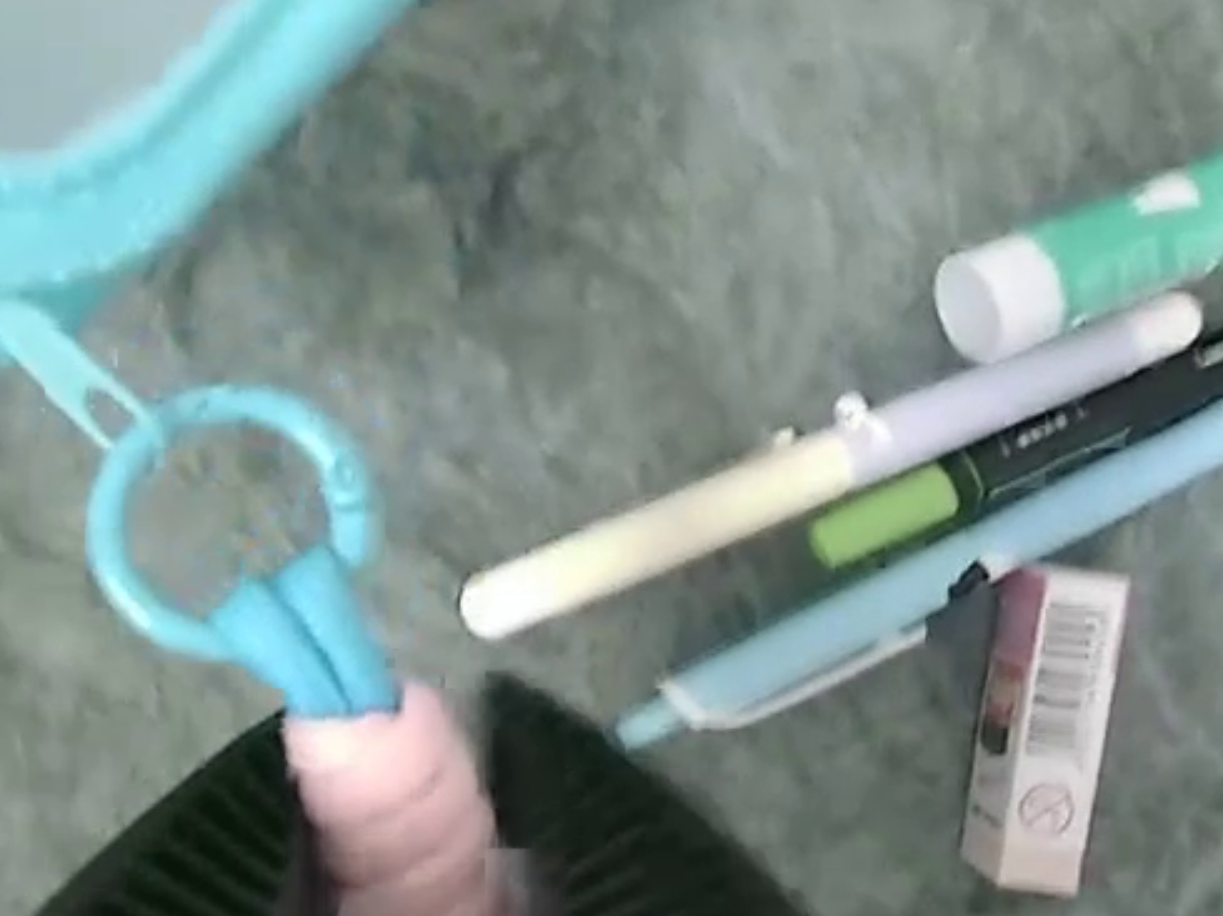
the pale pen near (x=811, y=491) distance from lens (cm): 20
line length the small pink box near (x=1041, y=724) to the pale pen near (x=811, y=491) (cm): 6
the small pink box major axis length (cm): 6
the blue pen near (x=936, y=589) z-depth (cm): 20
